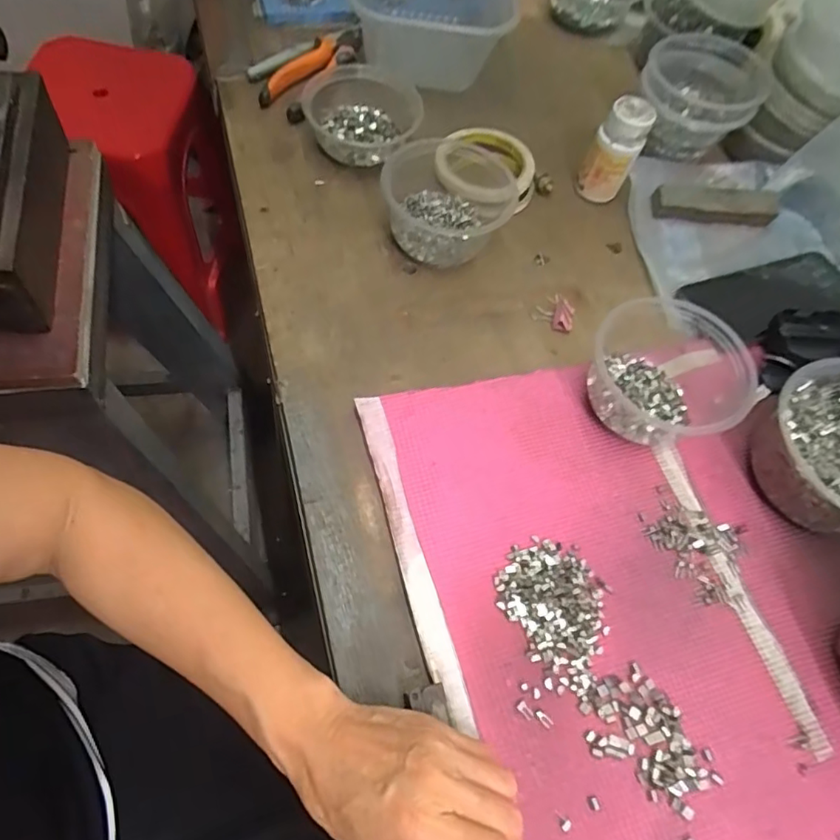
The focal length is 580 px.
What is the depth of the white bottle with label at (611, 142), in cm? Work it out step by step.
Edges: (641, 97), (589, 202)
True span parallel to the image plane: about 11.3 cm
Span in the image = sqrt((641 - 589)^2 + (202 - 97)^2) = 117 px
Depth = focal length * true span / span in the image = 580 * 11.3 / 117 = 56.0 cm
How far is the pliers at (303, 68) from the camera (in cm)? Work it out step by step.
Edges: (258, 95), (359, 29)
True span parallel to the image plane: about 12.9 cm
Span in the image = sqrt((359 - 258)^2 + (95 - 29)^2) = 121 px
Depth = focal length * true span / span in the image = 580 * 12.9 / 121 = 61.8 cm
